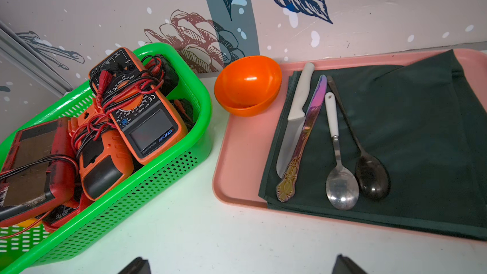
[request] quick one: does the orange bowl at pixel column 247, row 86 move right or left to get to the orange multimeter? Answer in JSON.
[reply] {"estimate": "left"}
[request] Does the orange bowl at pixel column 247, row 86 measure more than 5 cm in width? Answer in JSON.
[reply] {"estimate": true}
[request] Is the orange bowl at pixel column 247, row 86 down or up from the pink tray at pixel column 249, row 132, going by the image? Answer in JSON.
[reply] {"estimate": "up"}
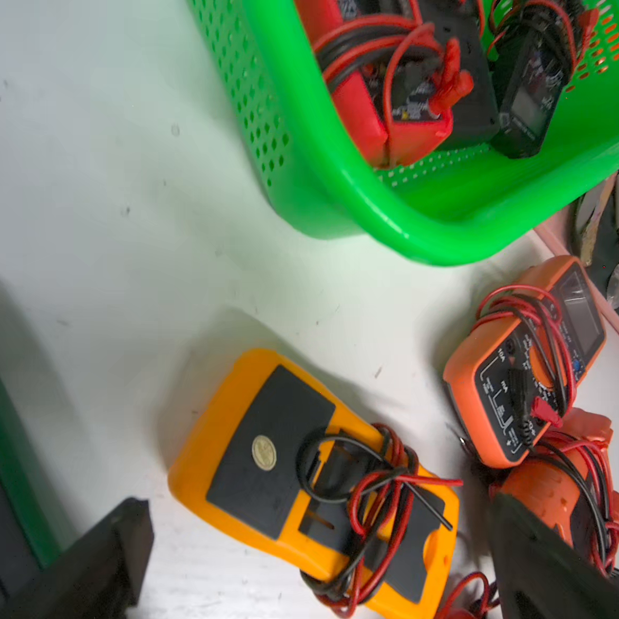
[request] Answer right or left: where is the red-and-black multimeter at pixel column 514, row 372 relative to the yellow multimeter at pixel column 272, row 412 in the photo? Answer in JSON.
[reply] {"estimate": "right"}
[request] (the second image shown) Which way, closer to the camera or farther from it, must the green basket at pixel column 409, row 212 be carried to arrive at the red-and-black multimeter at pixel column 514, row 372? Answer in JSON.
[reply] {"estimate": "farther"}
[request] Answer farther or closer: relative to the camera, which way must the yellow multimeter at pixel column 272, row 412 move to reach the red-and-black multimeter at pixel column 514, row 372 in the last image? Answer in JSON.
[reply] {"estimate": "farther"}
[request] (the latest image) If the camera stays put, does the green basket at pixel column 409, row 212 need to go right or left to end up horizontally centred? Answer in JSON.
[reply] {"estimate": "left"}
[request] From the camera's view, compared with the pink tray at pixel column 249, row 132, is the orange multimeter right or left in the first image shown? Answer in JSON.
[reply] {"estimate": "left"}
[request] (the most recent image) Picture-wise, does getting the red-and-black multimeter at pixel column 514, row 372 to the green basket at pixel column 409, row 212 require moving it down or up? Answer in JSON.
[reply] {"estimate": "up"}
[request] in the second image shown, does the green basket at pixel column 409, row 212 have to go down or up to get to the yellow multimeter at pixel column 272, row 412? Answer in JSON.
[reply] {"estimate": "down"}
